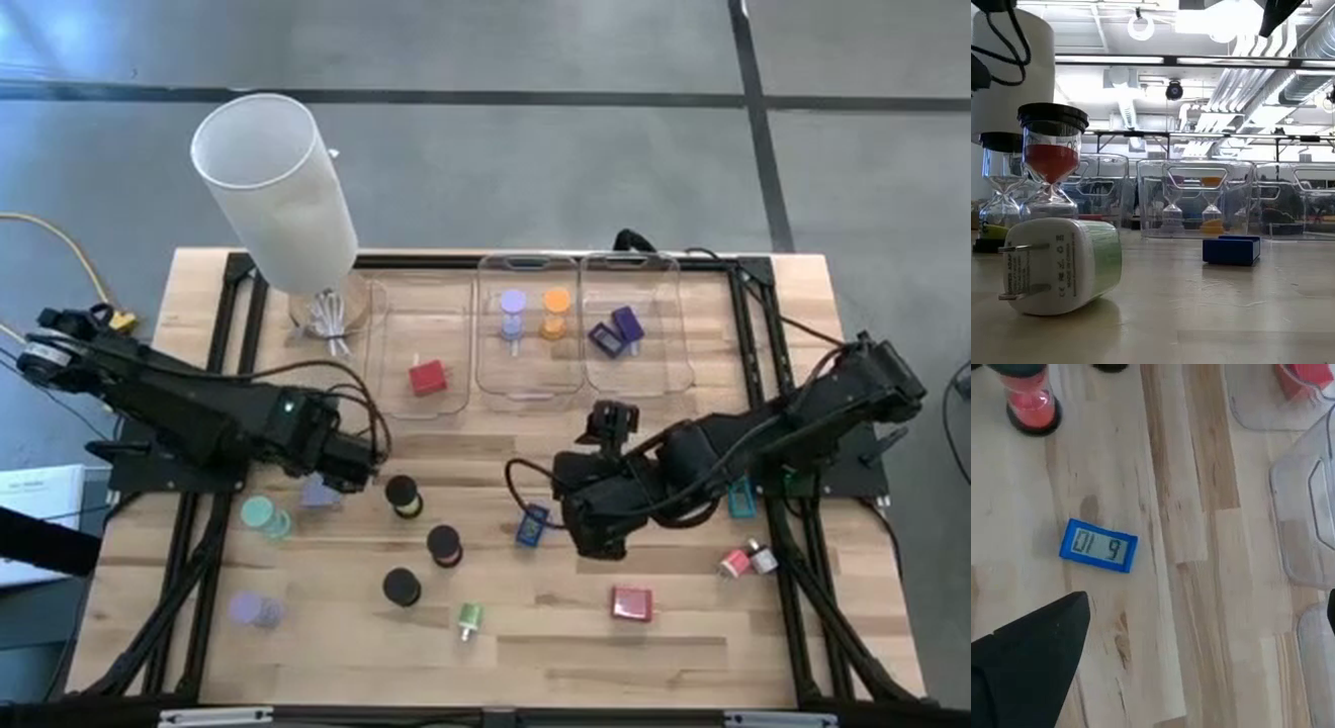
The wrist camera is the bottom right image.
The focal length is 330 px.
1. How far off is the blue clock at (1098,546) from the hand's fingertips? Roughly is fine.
Approx. 0.20 meters
